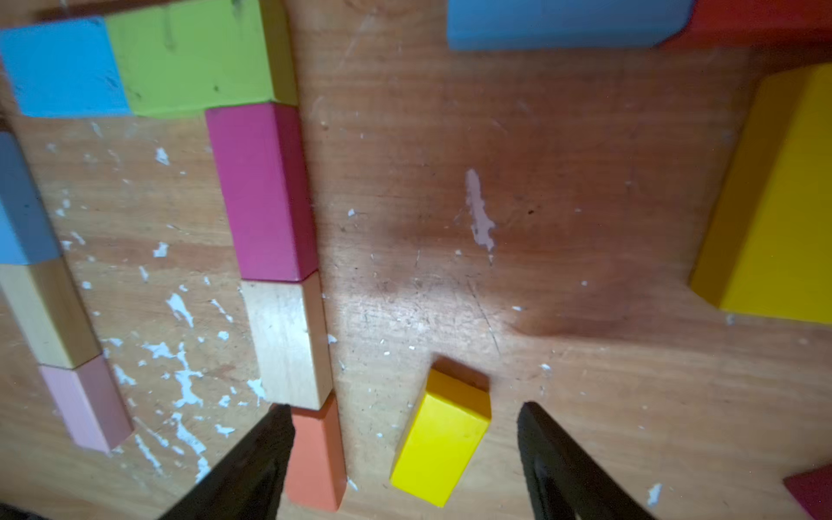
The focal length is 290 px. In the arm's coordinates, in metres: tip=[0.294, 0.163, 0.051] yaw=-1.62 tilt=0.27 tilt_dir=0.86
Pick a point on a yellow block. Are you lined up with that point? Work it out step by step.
Yellow block: pixel (452, 416)
Where the gripper would land: (428, 347)
Error right in the image ~ 0.013 m
Error up in the image ~ -0.018 m
Image right, in the arm's axes = (cos(yaw), sin(yaw)) = (cos(-1.62), sin(-1.62)) = (-0.049, -0.999)
Image up, in the arm's axes = (-sin(yaw), cos(yaw)) = (0.999, -0.049)
Move = error right * image right + error up * image up = 0.013 * (-0.049, -0.999) + (-0.018) * (0.999, -0.049) = (-0.019, -0.012) m
Target = tip + move = (0.294, 0.163) + (-0.019, -0.012) = (0.275, 0.151) m
Length of the move = sqrt((-0.019)**2 + (-0.012)**2) = 0.022 m
Lined up (within 0.02 m)? 0.022 >= 0.02, so no
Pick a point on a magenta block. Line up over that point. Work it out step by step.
Magenta block: pixel (255, 132)
Where the gripper would land: (428, 347)
Error right in the image ~ -0.062 m
Error up in the image ~ 0.084 m
Image right, in the arm's axes = (cos(yaw), sin(yaw)) = (cos(-1.62), sin(-1.62)) = (-0.049, -0.999)
Image up, in the arm's axes = (-sin(yaw), cos(yaw)) = (0.999, -0.049)
Move = error right * image right + error up * image up = -0.062 * (-0.049, -0.999) + 0.084 * (0.999, -0.049) = (0.087, 0.058) m
Target = tip + move = (0.294, 0.163) + (0.087, 0.058) = (0.381, 0.221) m
Length of the move = sqrt(0.087**2 + 0.058**2) = 0.105 m
Already lined up (within 0.02 m)? 0.105 >= 0.02, so no
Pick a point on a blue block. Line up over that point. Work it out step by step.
Blue block: pixel (486, 24)
Where the gripper would land: (428, 347)
Error right in the image ~ 0.016 m
Error up in the image ~ 0.109 m
Image right, in the arm's axes = (cos(yaw), sin(yaw)) = (cos(-1.62), sin(-1.62)) = (-0.049, -0.999)
Image up, in the arm's axes = (-sin(yaw), cos(yaw)) = (0.999, -0.049)
Move = error right * image right + error up * image up = 0.016 * (-0.049, -0.999) + 0.109 * (0.999, -0.049) = (0.108, -0.021) m
Target = tip + move = (0.294, 0.163) + (0.108, -0.021) = (0.402, 0.142) m
Length of the move = sqrt(0.108**2 + (-0.021)**2) = 0.110 m
Already lined up (within 0.02 m)? 0.110 >= 0.02, so no
